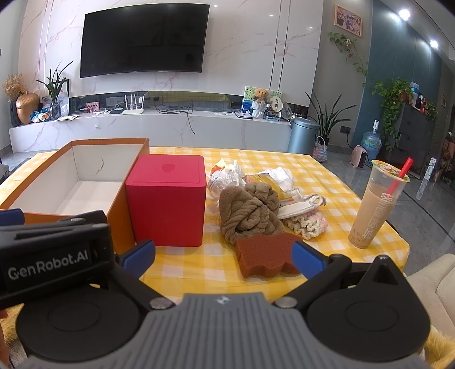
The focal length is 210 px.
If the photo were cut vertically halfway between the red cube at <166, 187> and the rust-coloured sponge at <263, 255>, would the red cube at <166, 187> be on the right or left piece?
left
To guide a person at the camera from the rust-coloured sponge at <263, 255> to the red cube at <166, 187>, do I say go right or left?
left
